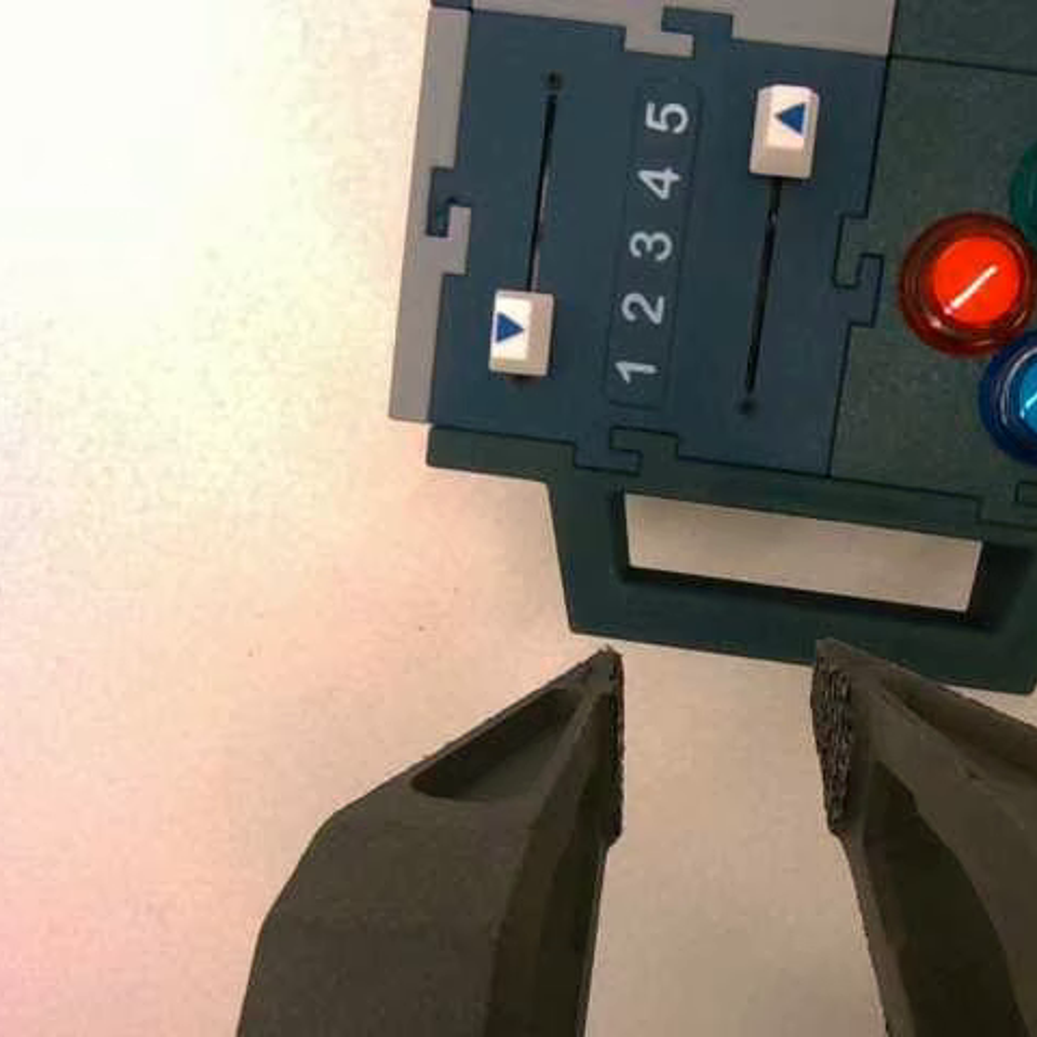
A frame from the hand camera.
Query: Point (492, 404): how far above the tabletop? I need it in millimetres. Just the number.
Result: 87
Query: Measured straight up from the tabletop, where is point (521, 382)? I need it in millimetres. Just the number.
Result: 87
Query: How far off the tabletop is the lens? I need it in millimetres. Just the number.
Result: 317
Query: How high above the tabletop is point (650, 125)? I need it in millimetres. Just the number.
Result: 86
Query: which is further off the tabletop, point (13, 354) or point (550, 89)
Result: point (550, 89)
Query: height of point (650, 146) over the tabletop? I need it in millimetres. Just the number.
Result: 87
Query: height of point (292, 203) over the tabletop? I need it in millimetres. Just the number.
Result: 0
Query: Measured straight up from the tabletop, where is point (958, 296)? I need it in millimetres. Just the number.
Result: 95
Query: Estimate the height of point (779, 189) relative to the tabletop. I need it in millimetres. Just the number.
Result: 85
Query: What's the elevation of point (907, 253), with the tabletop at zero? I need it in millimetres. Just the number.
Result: 88
